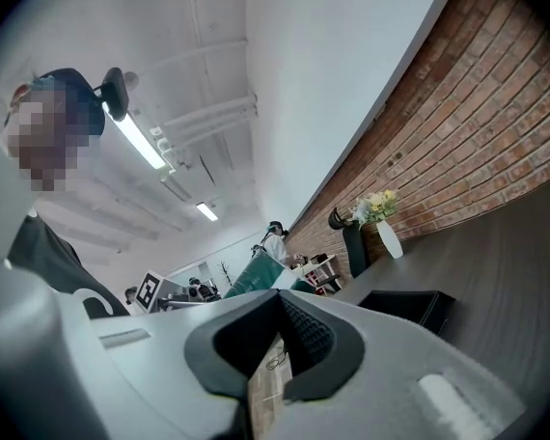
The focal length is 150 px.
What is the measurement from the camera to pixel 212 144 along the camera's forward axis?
2.182 metres

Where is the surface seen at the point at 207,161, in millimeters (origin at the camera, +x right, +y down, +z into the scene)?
(-1249, -1084, 2493)

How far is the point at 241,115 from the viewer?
156.5 centimetres

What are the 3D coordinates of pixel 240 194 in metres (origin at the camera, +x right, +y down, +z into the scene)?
(-1.003, -0.749, 4.193)

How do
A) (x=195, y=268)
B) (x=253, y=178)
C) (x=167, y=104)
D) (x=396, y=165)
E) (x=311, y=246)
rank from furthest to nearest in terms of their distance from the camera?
(x=195, y=268) > (x=253, y=178) > (x=311, y=246) > (x=167, y=104) > (x=396, y=165)

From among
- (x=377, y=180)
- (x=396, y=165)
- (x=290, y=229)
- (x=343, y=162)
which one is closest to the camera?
(x=396, y=165)

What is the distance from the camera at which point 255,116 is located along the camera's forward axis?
5.409 ft

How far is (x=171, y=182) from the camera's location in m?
2.060

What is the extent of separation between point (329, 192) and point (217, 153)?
6.982 feet

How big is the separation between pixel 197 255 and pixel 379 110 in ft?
17.899

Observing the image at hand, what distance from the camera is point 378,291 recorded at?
331 mm

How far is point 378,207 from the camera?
2.084 feet

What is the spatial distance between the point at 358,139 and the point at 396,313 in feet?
2.814

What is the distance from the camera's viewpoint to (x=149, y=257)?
4183 mm

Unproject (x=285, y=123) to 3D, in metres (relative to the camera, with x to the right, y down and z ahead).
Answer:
(0.089, -0.903, 1.215)

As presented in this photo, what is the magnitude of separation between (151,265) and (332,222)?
5.861m

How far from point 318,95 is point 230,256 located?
4.886 m

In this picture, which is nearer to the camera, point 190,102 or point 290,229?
point 190,102

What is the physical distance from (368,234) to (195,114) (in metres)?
2.124

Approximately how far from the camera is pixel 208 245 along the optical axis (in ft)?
15.544

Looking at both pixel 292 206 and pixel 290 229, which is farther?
pixel 290 229

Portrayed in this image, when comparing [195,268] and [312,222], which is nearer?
[312,222]

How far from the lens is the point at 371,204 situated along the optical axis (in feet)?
2.173
